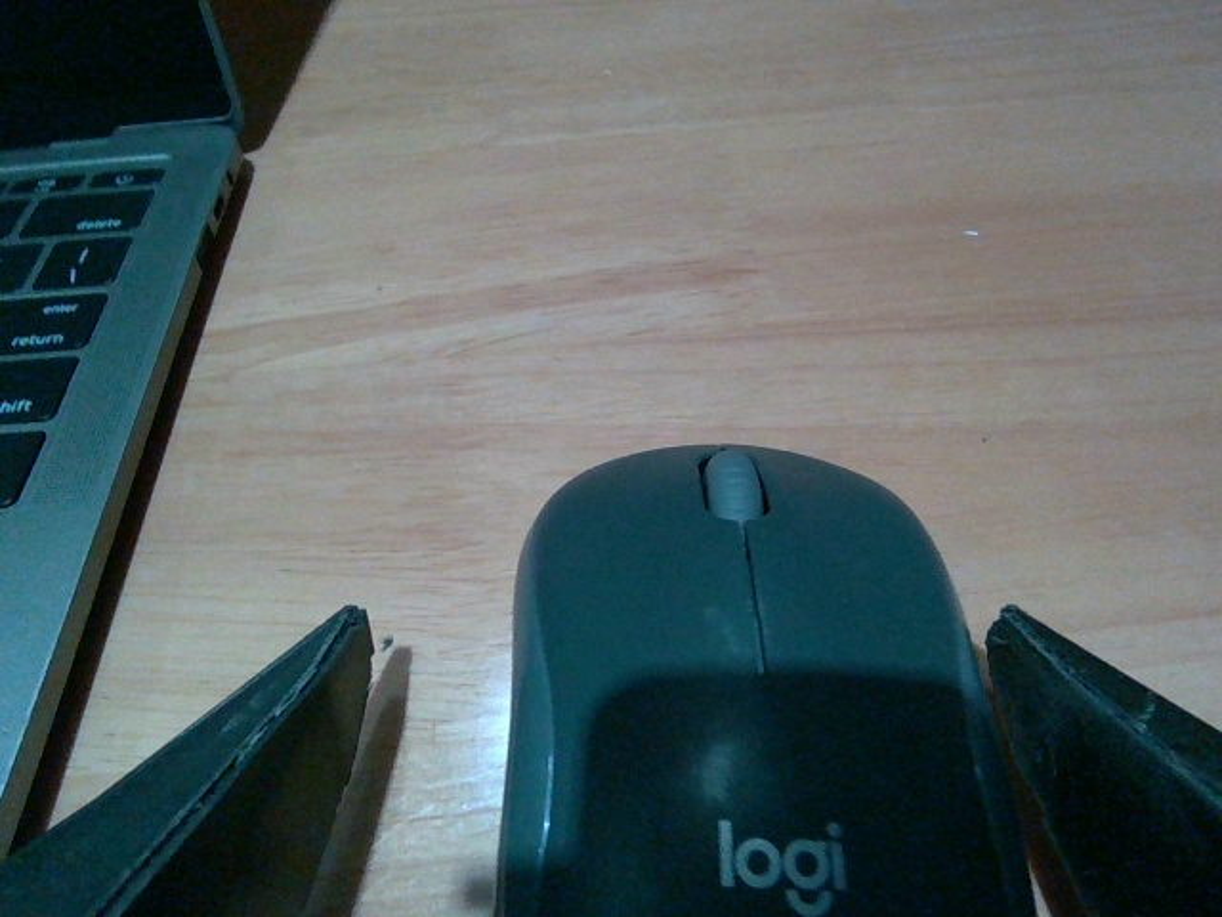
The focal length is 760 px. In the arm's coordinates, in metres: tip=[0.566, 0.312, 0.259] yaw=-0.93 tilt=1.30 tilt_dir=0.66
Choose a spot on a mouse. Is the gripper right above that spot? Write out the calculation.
Mouse: pixel (757, 686)
Where the gripper would land: (671, 638)
Error right in the image ≈ 0.009 m
Error up in the image ≈ -0.013 m
Image right, in the arm's axes = (cos(yaw), sin(yaw)) = (cos(-0.93), sin(-0.93)) = (0.598, -0.802)
Image up, in the arm's axes = (-sin(yaw), cos(yaw)) = (0.802, 0.598)
Move = error right · image right + error up · image up = 0.009 · (0.598, -0.802) + (-0.013) · (0.802, 0.598) = (-0.005, -0.015) m
Target = tip + move = (0.566, 0.312) + (-0.005, -0.015) = (0.561, 0.297) m
Length of the move = √((-0.005)² + (-0.015)²) = 0.016 m
Lined up (within 0.02 m)? 0.016 < 0.02, so yes
